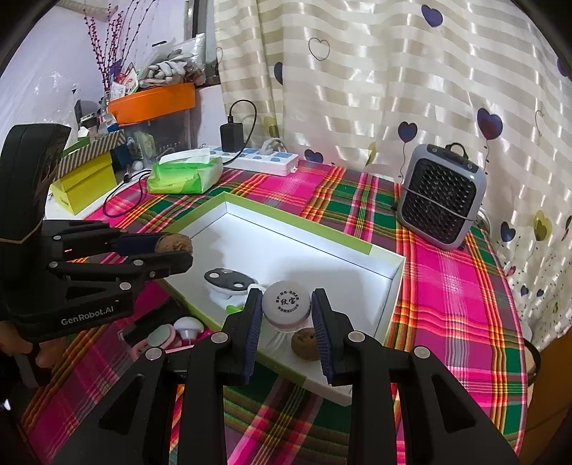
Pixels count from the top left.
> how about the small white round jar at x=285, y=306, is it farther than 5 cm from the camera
Yes
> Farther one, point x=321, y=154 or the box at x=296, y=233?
point x=321, y=154
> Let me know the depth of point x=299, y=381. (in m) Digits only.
0.130
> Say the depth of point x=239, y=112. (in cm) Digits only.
47.6
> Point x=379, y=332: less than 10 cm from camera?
No
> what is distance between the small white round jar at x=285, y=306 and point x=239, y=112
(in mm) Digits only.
520
